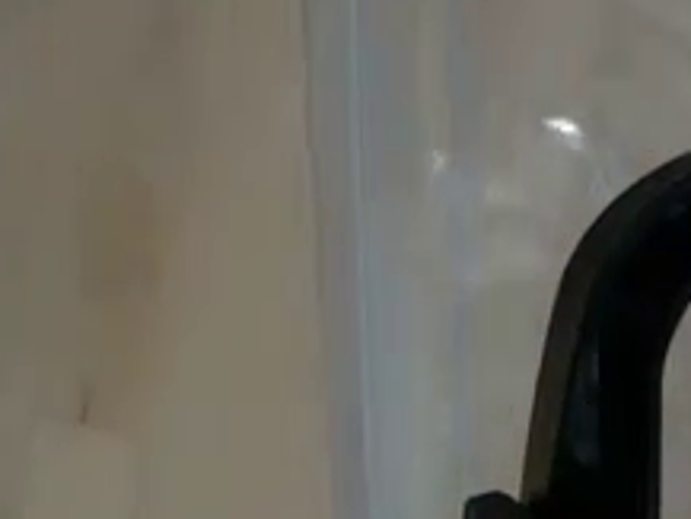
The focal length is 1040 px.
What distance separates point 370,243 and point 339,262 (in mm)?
12

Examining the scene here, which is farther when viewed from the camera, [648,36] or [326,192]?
[326,192]

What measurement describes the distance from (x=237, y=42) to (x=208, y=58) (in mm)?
11

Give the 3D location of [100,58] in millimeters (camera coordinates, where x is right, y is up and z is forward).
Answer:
(-80, 65, 358)

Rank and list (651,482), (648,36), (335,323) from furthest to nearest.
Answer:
(335,323) > (648,36) > (651,482)

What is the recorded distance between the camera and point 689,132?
271mm

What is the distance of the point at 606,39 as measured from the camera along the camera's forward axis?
28.2cm

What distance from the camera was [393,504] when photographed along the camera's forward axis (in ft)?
0.990

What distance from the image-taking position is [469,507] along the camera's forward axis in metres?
0.105

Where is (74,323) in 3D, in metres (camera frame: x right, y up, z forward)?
(-0.090, -0.022, 0.357)

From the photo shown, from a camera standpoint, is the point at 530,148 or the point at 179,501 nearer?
the point at 530,148

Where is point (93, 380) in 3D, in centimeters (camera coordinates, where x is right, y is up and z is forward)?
(-8.4, -4.1, 35.3)

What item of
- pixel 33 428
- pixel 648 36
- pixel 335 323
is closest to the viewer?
pixel 648 36

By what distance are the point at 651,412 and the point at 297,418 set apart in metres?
0.227

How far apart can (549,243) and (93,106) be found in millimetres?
163

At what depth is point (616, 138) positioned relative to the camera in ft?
0.916

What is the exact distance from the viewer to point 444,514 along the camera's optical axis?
29.4cm

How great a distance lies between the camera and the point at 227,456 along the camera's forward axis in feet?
1.076

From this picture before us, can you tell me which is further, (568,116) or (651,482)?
(568,116)

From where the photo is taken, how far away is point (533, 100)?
29.0 cm

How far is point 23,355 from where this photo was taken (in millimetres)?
367

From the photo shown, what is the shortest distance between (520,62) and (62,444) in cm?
19.8

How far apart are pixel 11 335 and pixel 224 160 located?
0.103 metres
